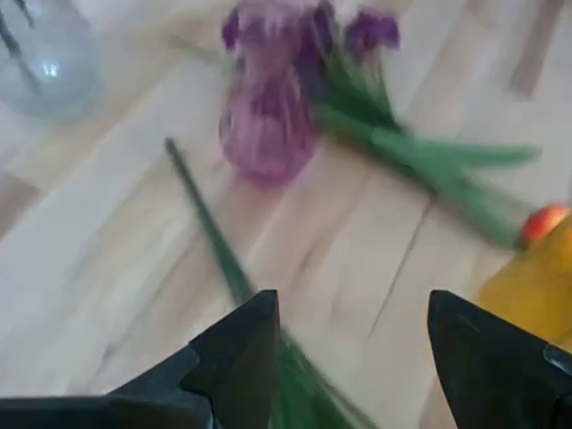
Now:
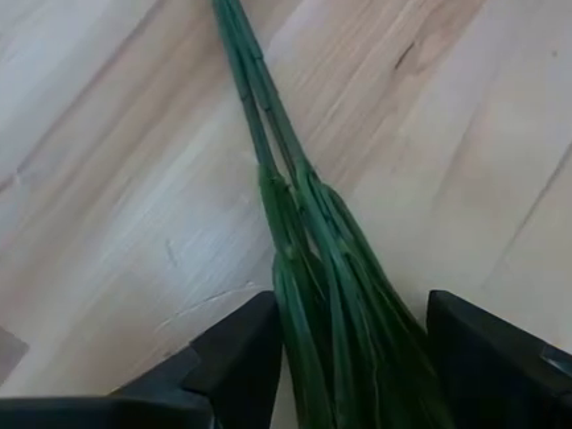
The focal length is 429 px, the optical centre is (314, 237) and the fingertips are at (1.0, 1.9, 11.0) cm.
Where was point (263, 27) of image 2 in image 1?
[240, 256]
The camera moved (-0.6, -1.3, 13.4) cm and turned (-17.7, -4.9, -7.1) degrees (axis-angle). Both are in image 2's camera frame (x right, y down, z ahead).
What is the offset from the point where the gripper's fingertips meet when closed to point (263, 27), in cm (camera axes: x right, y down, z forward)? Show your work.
Same point in image 1: (240, 256)
Lens distortion: small
Without the rotation = (240, 256) rotated by (17.7, 4.9, 7.1) degrees = (282, 114)
Disparity in y = 114 − 27 = 87 px
Pixels from centre = 114 − 237 = -123 px
Depth = (focal length × move down − pixels from centre × move ahead) ÷ disparity = (429 × (-1.3) − (-123) × 13.4) ÷ 87 = (-557.7 − (-1648.2)) ÷ 87 = 1090.5 ÷ 87 = 12.5 cm
Right of the camera = (x − centre x) × depth ÷ focal length = (263 − 314) × 12.5 ÷ 429 = -1.5 cm
Down from the camera = (y − centre y) × depth ÷ focal length = (27 − 237) × 12.5 ÷ 429 = -6.1 cm
Offset = (right, down, depth) − fingertips = (-1.5, -6.1, 12.5) − (1.0, 1.9, 11.0) = (-2.5, -8.0, 1.5) cm
Between the fingers? no
